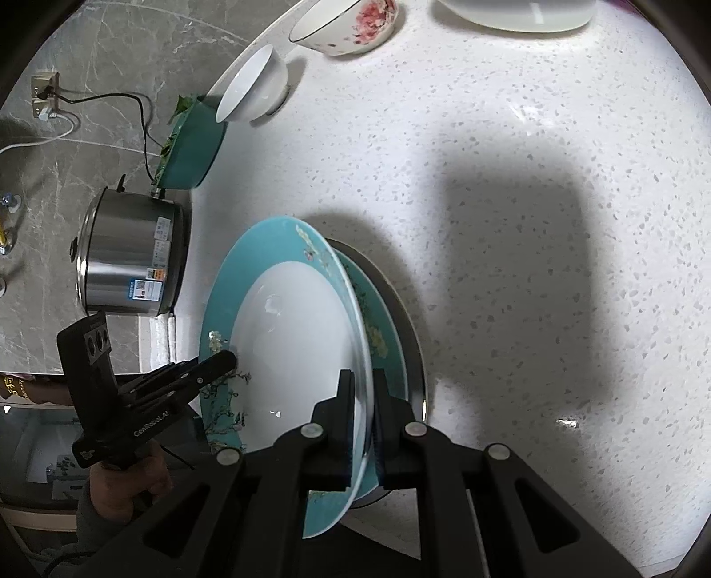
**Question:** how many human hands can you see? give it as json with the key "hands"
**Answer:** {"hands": 1}

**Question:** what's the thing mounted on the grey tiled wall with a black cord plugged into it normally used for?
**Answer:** it's a power outlet, used to supply electricity to appliances.

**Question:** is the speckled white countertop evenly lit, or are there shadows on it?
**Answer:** there are shadows on it

**Question:** Please give distance of the steel cooker seen at (129, 258) from the held plate seen at (289, 342). Reply in plain English.
**Answer:** The actual distance between the steel cooker seen at (129, 258) and the held plate seen at (289, 342) is close to 36.5 cm.

**Question:** How far into the scene is point (153, 226), counting from the camera? Reply in plain English.
**Answer:** From the viewpoint of this photo, point (153, 226) is 33.8 cm away.

**Question:** Point (153, 226) is how far from point (233, 173)? Reply in plain English.
**Answer:** A straight line from point (233, 173) to point (153, 226) would be 17.8 cm long.

**Question:** hey which is further back, the steel cooker seen at (129, 258) or the held plate seen at (289, 342)
Reply in plain English.
**Answer:** Looking at the steel cooker seen at (129, 258) and the held plate seen at (289, 342), the one further back is the steel cooker.

